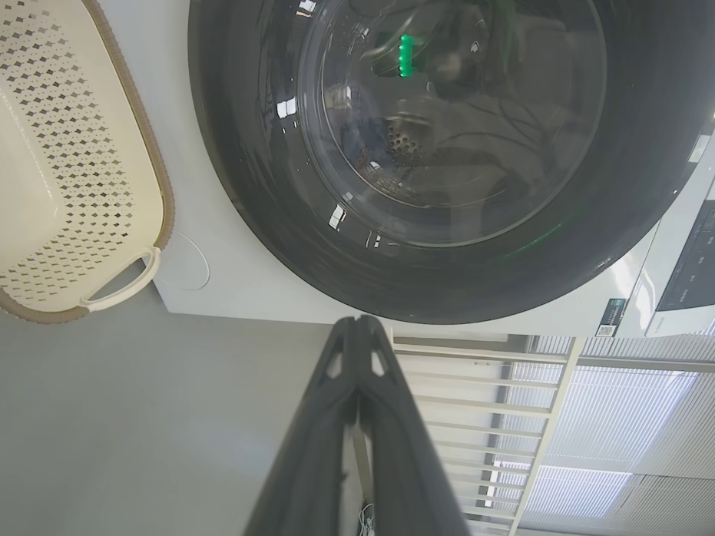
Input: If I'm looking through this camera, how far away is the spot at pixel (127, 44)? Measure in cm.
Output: roughly 34.6 cm
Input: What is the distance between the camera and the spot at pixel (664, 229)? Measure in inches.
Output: roughly 14.4 in
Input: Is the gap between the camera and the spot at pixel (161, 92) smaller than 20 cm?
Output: no
